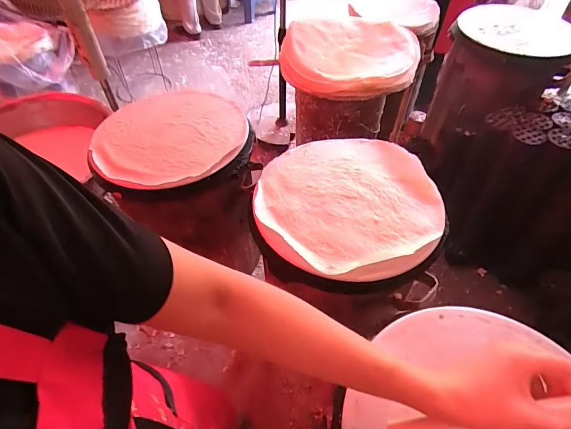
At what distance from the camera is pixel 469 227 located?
56.22 inches

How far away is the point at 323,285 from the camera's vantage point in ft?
2.095

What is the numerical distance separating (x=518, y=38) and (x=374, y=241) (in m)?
1.062

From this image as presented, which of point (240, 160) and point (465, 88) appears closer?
point (240, 160)

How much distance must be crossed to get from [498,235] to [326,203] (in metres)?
0.978

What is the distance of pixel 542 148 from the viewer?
1122 mm

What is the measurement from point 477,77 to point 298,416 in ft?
4.417

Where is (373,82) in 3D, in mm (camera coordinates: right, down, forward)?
(232, -348, 954)

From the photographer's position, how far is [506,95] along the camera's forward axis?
134.4 cm

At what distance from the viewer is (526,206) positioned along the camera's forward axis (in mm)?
1267

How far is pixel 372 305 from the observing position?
71.7 cm

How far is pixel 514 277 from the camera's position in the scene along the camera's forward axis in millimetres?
1384

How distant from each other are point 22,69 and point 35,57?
9.1 centimetres

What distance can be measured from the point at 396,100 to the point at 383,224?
1020mm

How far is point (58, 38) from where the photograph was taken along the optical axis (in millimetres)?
2067

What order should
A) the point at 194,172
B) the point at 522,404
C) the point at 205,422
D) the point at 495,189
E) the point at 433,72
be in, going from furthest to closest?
the point at 433,72, the point at 495,189, the point at 194,172, the point at 205,422, the point at 522,404

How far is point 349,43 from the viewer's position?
108.5cm

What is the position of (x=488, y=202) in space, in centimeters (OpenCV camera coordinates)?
(74.9, -4.5, 134.0)

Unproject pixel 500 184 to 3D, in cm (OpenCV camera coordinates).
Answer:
(75.6, -10.6, 127.4)

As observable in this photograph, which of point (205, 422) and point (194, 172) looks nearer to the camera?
point (205, 422)

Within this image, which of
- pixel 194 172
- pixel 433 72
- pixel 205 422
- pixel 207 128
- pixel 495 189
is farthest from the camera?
pixel 433 72

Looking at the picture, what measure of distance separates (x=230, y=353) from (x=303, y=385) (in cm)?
29.5

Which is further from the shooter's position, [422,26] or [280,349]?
[422,26]
